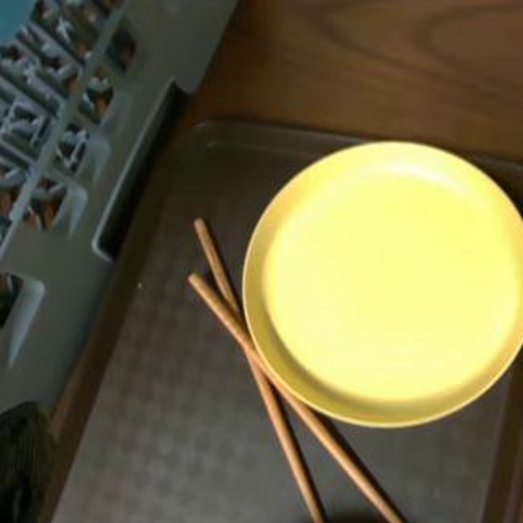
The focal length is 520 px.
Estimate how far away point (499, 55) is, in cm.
37.8
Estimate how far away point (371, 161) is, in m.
0.362
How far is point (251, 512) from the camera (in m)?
0.330
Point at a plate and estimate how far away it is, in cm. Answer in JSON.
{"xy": [392, 263], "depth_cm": 35.0}
